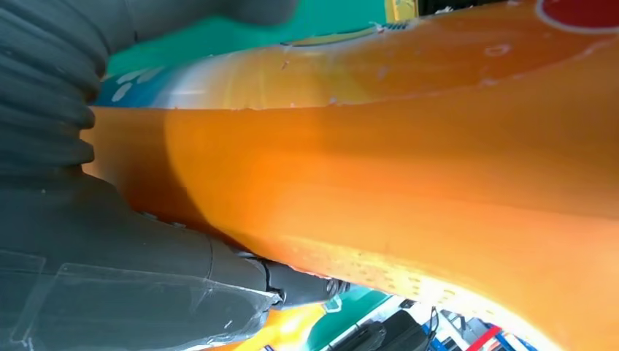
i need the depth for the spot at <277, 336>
41.5 centimetres.
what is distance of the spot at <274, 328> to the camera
41.1 centimetres.
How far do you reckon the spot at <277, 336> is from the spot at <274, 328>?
1.4 centimetres.
